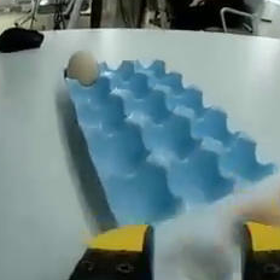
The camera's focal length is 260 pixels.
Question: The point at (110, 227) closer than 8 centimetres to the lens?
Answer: No.

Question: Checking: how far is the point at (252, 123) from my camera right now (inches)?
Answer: 11.8 inches.

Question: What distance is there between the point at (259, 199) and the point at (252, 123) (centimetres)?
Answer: 16.3 centimetres.

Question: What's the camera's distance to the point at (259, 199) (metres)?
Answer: 0.164 metres.

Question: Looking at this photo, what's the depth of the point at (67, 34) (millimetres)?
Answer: 508 millimetres.

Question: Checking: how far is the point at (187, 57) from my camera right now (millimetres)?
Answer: 460 millimetres.

